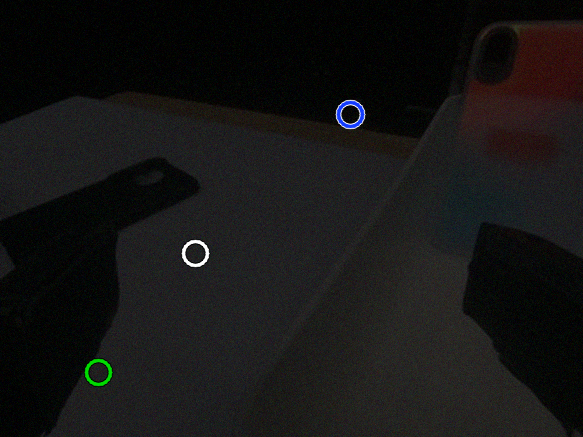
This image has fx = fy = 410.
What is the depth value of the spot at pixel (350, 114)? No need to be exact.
about 2.09 metres
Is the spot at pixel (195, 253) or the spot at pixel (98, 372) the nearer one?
the spot at pixel (98, 372)
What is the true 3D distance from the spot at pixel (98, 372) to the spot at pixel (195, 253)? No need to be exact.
about 0.11 metres
